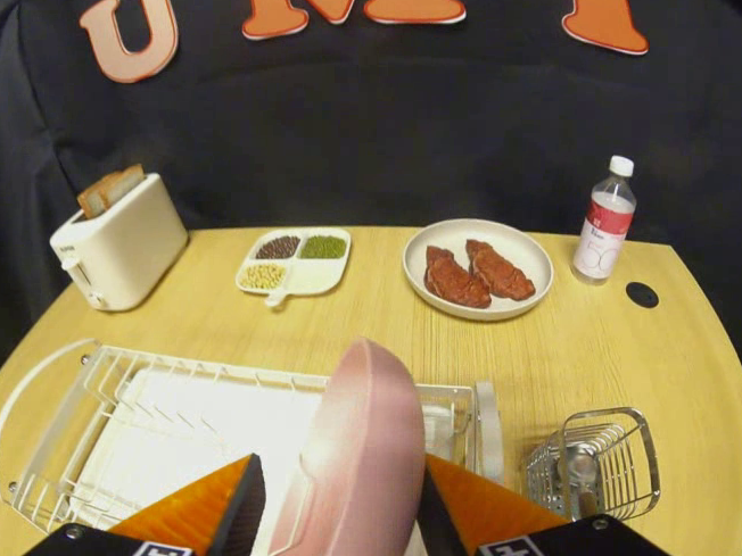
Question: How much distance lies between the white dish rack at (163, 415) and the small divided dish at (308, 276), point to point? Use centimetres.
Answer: 27.4 centimetres

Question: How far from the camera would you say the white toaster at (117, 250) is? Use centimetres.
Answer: 44.4 centimetres

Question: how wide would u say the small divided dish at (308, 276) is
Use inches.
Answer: 6.1 inches

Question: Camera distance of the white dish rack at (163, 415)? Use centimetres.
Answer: 34.7 centimetres

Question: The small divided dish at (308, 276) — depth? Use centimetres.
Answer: 49.7 centimetres

